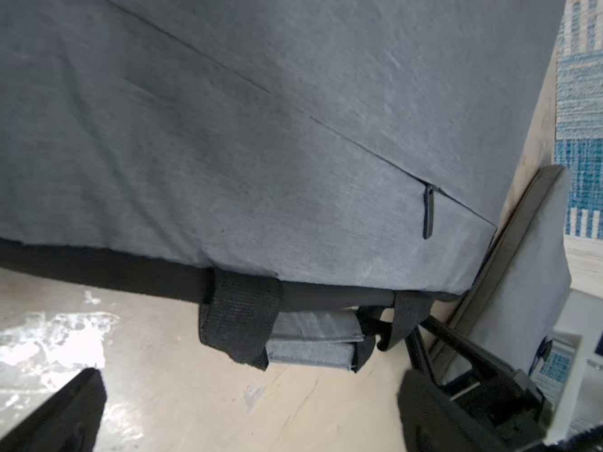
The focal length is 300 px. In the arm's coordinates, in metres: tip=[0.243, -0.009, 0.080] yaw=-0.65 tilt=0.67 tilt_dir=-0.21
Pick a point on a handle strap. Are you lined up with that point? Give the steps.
Handle strap: pixel (238, 323)
Going straight down, the gripper lands at: (207, 333)
Gap right in the image ≈ 0.012 m
Gap up in the image ≈ 0.002 m
Image right, in the arm's axes = (cos(yaw), sin(yaw)) = (cos(-0.65), sin(-0.65)) = (0.796, -0.605)
Image up, in the arm's axes = (-sin(yaw), cos(yaw)) = (0.605, 0.796)
Move = gap right * image right + gap up * image up = 0.012 * (0.796, -0.605) + 0.002 * (0.605, 0.796) = (0.011, -0.006) m
New position = tip + move = (0.243, -0.009) + (0.011, -0.006) = (0.254, -0.015) m
Length of the move = sqrt(0.011^2 + (-0.006)^2) = 0.013 m
Lined up (within 0.02 m)? 0.013 < 0.02, so yes
